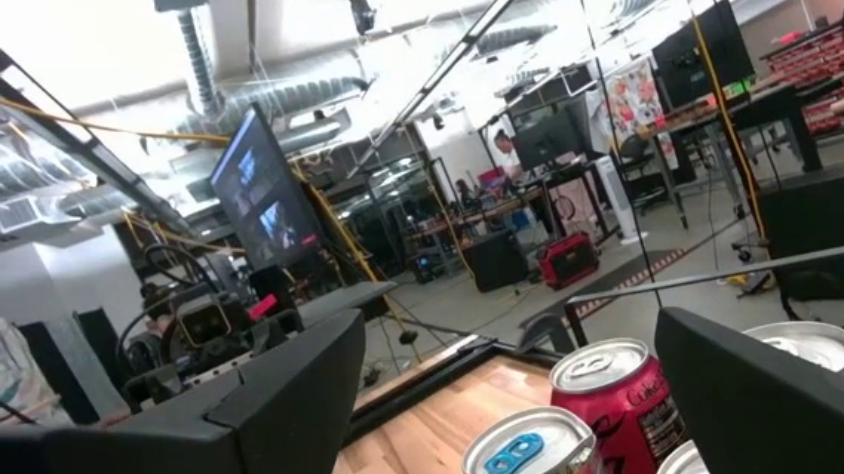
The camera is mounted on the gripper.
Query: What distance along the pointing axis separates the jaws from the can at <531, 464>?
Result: ~36 mm
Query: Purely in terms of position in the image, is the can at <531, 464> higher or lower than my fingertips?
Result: Lower
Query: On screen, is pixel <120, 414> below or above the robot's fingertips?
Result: Below
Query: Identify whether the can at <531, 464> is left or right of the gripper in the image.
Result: Right
